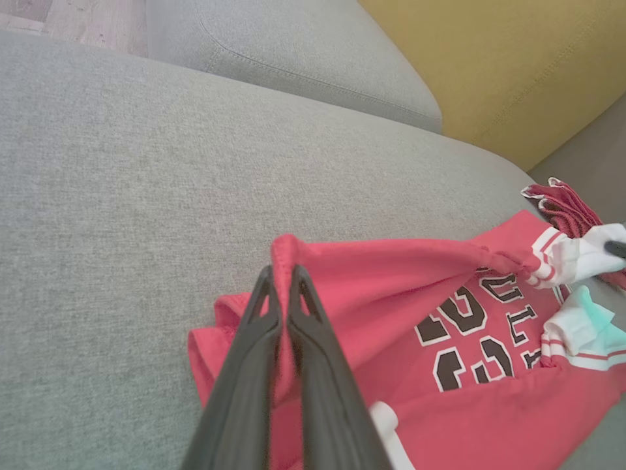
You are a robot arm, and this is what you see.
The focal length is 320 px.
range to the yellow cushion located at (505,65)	67.8 cm
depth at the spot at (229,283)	16.8 cm
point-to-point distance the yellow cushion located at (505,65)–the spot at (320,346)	80.7 cm
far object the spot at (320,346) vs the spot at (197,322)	the spot at (197,322)
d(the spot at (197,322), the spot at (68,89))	18.7 cm
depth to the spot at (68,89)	20.1 cm
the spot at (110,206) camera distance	16.1 cm
